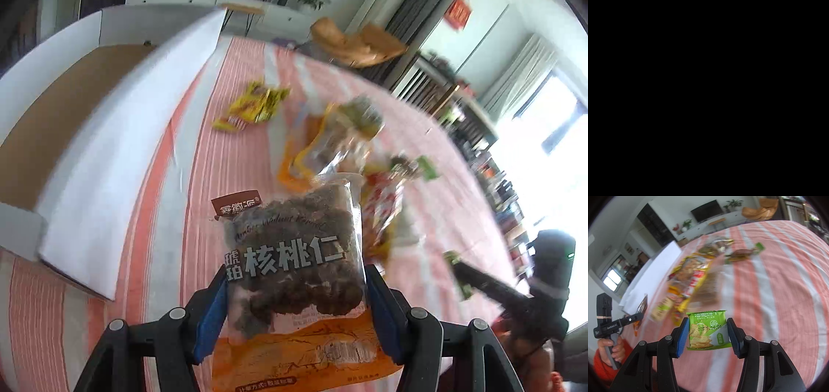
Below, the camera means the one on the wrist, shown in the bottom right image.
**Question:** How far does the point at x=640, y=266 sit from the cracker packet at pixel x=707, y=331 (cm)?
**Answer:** ~459.3 cm

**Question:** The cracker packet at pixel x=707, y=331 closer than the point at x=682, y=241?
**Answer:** yes

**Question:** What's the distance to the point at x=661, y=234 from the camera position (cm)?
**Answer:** ~249.6 cm

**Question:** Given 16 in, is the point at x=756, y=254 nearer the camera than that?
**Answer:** yes

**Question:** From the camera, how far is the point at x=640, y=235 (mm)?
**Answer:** ~2795 mm

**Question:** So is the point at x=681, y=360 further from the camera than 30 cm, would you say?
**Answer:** no

